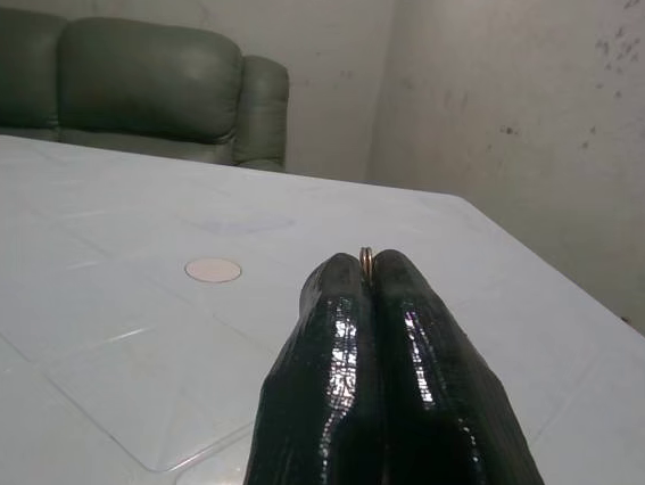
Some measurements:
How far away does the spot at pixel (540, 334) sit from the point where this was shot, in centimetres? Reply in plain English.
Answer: Looking through the camera, the spot at pixel (540, 334) is about 39.1 centimetres away.
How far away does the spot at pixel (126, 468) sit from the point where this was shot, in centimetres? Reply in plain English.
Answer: Looking through the camera, the spot at pixel (126, 468) is about 21.4 centimetres away.
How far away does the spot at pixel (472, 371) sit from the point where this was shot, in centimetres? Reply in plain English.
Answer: Looking through the camera, the spot at pixel (472, 371) is about 6.5 centimetres away.
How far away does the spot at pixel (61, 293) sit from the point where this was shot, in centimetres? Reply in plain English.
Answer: Looking through the camera, the spot at pixel (61, 293) is about 34.0 centimetres away.
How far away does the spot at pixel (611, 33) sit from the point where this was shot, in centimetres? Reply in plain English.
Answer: Looking through the camera, the spot at pixel (611, 33) is about 68.9 centimetres away.
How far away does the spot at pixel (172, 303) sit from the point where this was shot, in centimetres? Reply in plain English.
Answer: Looking through the camera, the spot at pixel (172, 303) is about 35.1 centimetres away.
